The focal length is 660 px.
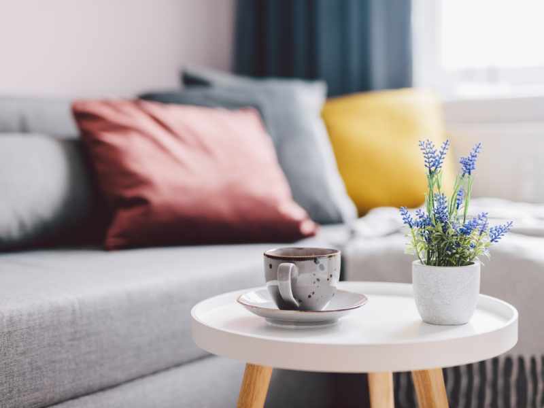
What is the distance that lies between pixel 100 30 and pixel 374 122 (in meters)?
1.08

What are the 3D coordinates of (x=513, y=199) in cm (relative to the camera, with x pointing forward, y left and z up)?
(228, -84, 2)

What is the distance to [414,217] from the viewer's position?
93 centimetres

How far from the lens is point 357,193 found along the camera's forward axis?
7.31 feet

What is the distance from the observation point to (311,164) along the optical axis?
2010mm

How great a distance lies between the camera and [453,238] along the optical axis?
2.85 ft

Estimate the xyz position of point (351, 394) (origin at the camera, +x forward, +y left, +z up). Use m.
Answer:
(1.56, -0.19, -0.45)

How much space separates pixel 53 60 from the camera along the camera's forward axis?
2.31m

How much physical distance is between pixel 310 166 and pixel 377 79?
862 mm

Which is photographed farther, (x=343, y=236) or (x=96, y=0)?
(x=96, y=0)

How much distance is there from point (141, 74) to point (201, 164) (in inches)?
44.0

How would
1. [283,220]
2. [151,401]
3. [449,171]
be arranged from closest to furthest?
[151,401], [283,220], [449,171]

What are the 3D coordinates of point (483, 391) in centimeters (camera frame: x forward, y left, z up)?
(140, -45, -40)

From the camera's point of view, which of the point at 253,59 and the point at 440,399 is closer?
the point at 440,399

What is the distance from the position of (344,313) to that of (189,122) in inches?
39.2

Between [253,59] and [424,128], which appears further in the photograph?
[253,59]

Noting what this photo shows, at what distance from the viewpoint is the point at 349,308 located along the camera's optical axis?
0.88m

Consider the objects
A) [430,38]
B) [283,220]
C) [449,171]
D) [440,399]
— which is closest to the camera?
[440,399]

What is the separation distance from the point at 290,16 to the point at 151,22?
2.07 feet

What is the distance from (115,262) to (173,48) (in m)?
1.58

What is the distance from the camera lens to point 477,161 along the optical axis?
236 cm

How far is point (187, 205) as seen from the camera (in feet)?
5.25

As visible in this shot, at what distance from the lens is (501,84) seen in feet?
8.67
